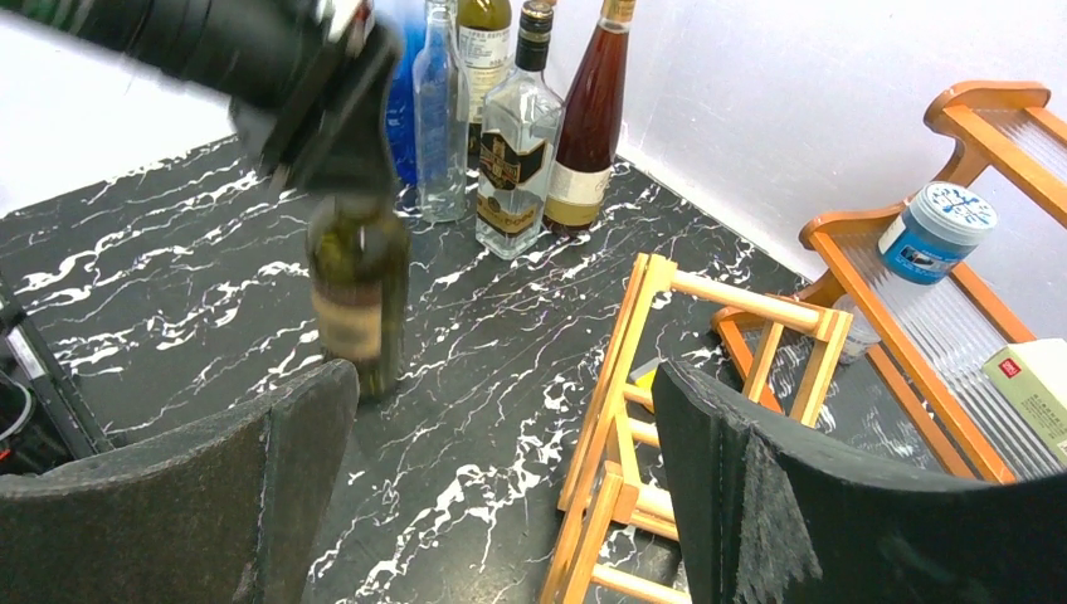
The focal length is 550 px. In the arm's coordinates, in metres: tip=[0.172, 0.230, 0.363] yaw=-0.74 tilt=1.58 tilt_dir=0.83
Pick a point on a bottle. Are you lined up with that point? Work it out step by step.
Bottle: at (359, 296)
Going straight down, the gripper lands: below the image
Error right in the image ≈ -0.093 m
Error up in the image ≈ 0.172 m
Image right, in the arm's axes = (cos(yaw), sin(yaw)) = (cos(-0.74), sin(-0.74)) = (0.738, -0.674)
Image up, in the arm's axes = (-sin(yaw), cos(yaw)) = (0.674, 0.738)
Move = error right × image right + error up × image up = -0.093 × (0.738, -0.674) + 0.172 × (0.674, 0.738) = (0.047, 0.190) m
New position = tip + move = (0.172, 0.230) + (0.047, 0.190) = (0.219, 0.420) m
Distance to move = √(0.047² + 0.190²) = 0.196 m
Lined up (within 0.02 m)? 0.196 ≥ 0.02, so no
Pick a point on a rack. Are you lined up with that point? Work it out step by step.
Rack: at (742, 300)
Going straight down, the gripper lands: below the image
Error right in the image ≈ 0.157 m
Error up in the image ≈ 0.145 m
Image right, in the arm's axes = (cos(yaw), sin(yaw)) = (cos(-0.74), sin(-0.74)) = (0.738, -0.674)
Image up, in the arm's axes = (-sin(yaw), cos(yaw)) = (0.674, 0.738)
Move = error right × image right + error up × image up = 0.157 × (0.738, -0.674) + 0.145 × (0.674, 0.738) = (0.214, 0.001) m
New position = tip + move = (0.172, 0.230) + (0.214, 0.001) = (0.386, 0.231) m
Distance to move = √(0.214² + 0.001²) = 0.214 m
Lined up (within 0.02 m)? 0.214 ≥ 0.02, so no
